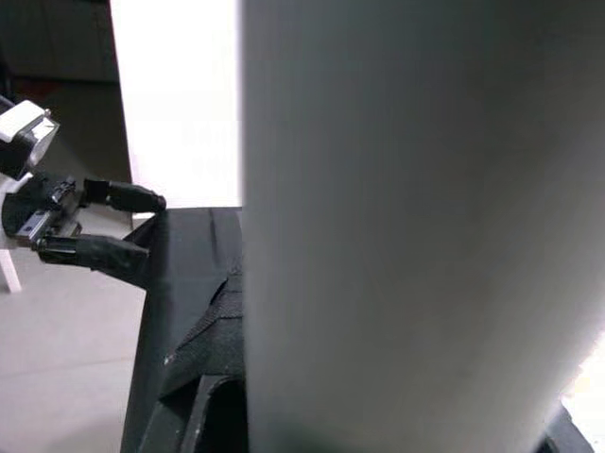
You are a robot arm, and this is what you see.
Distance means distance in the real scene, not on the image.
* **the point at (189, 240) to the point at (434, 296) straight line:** 426 mm
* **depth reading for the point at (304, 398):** 62 mm
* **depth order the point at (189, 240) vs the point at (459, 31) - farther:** the point at (189, 240)
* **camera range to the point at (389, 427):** 61 mm
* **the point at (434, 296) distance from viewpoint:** 48 mm
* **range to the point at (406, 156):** 43 mm
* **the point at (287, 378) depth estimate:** 62 mm
